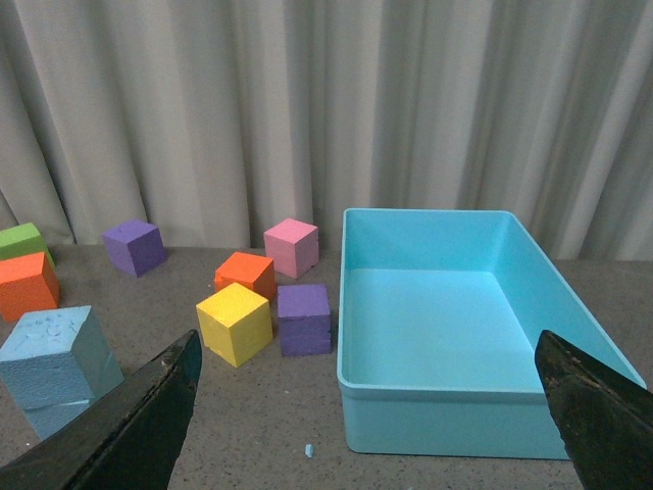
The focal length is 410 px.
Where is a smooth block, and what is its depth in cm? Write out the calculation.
Location: (135, 244)
Endpoints: (110, 257), (161, 237)
Span in pixels = √((161 − 110)² + (257 − 237)²) = 55 px
True span ≈ 8.0 cm
Depth = focal length × true span / span in pixels = 410 × 8.0 / 55 = 59.6 cm
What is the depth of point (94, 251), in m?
0.68
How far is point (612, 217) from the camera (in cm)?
67.2
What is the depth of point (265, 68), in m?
0.56
